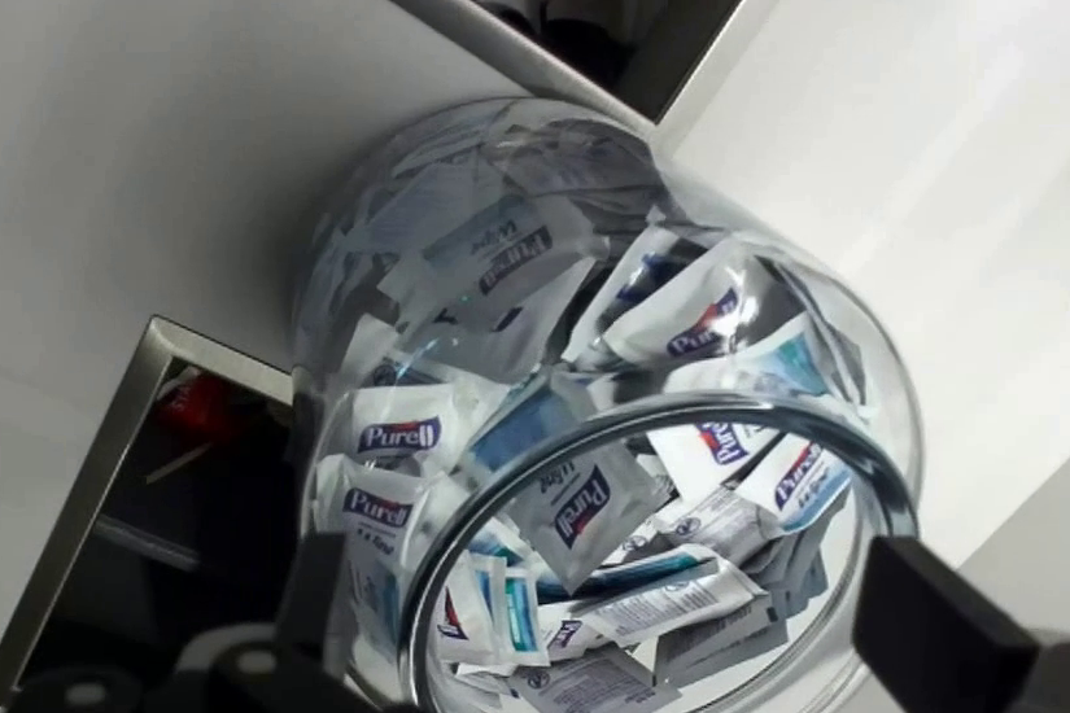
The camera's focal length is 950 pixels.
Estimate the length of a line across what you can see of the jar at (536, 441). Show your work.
Physical size ≈ 20.2 cm
Opposite edges: (308, 453), (919, 423)
Apparent size = sqrt((919 - 308)^2 + (453 - 423)^2) = 612 px
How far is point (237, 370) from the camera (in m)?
0.494
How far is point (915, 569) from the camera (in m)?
0.142
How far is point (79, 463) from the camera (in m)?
0.512
